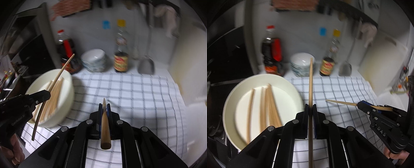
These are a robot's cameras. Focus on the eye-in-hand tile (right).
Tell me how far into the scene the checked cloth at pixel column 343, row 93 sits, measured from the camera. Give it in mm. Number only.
371
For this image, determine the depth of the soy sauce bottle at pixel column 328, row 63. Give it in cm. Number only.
37.4
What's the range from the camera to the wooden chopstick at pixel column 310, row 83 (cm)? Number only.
15.4
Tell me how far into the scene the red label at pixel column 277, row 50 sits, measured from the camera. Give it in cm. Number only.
27.2
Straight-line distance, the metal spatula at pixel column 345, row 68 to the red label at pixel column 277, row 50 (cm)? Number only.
36.7
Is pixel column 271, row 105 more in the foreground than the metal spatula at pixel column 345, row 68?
Yes.
